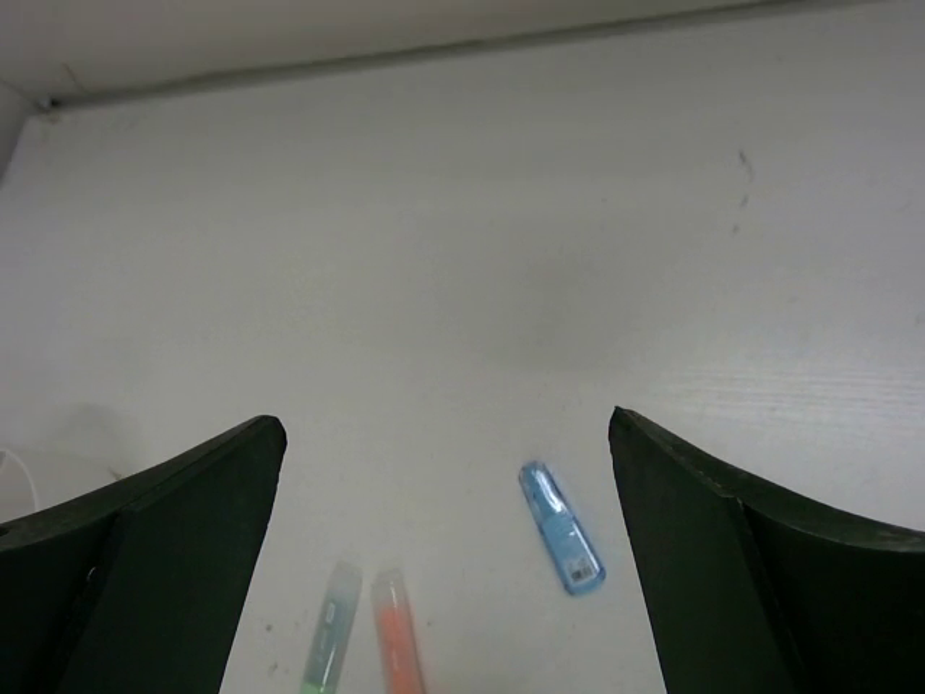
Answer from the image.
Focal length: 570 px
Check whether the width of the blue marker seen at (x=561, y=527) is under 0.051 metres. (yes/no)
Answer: Yes
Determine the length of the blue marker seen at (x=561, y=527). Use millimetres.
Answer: 87 millimetres
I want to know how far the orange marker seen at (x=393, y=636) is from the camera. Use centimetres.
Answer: 38.2 centimetres
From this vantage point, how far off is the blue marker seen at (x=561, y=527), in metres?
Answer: 0.359 metres
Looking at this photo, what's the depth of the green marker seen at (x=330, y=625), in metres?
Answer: 0.399 metres
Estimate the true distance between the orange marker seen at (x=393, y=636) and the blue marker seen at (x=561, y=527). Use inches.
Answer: 5.4 inches
